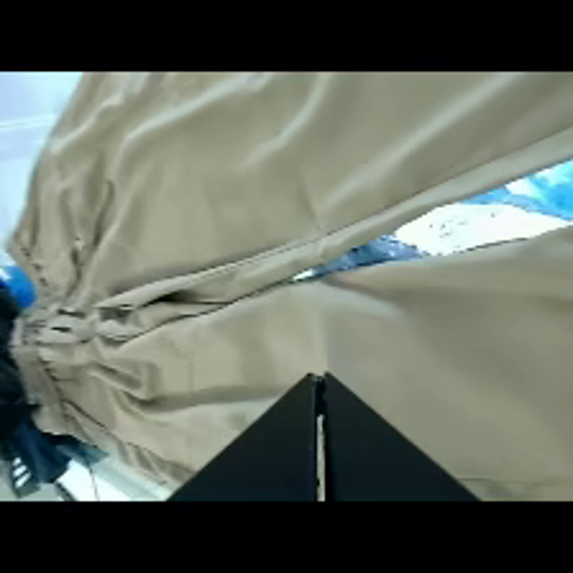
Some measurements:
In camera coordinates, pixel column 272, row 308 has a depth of 46.3 cm.
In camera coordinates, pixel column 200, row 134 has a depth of 47.7 cm.
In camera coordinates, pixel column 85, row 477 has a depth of 102.1 cm.
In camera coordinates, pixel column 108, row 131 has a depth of 57.6 cm.
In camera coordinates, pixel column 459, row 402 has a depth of 36.2 cm.
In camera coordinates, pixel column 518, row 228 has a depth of 31.2 cm.
